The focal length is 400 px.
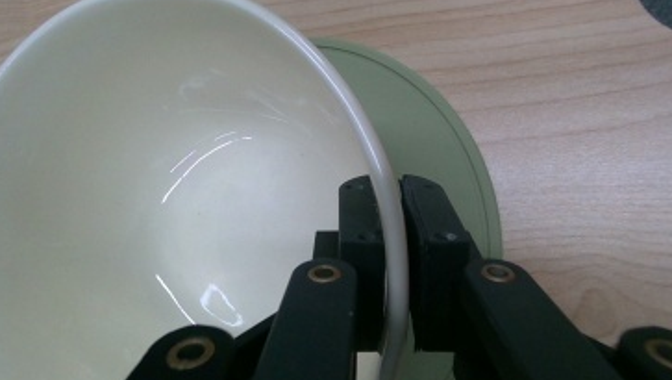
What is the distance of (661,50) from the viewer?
116mm

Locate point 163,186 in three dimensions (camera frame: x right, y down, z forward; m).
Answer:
(-0.058, -0.001, 0.139)

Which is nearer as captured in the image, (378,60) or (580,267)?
(580,267)

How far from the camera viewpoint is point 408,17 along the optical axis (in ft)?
0.483

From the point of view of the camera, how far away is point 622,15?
121 mm

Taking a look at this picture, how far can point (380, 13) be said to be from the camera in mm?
152

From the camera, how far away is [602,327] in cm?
11.3

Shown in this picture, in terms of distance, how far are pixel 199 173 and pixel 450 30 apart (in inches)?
4.01

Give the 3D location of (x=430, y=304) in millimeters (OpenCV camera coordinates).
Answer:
(17, 21, 73)

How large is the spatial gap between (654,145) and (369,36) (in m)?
0.101

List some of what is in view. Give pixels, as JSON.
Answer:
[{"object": "cream bowl", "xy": [150, 175]}]

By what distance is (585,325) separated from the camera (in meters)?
0.114

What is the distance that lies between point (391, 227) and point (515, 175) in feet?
0.236

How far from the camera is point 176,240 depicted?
0.141 metres

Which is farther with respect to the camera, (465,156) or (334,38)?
(334,38)

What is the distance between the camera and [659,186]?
0.367 ft

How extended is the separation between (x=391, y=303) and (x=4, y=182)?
9.7 centimetres

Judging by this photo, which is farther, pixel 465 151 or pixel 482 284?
pixel 465 151
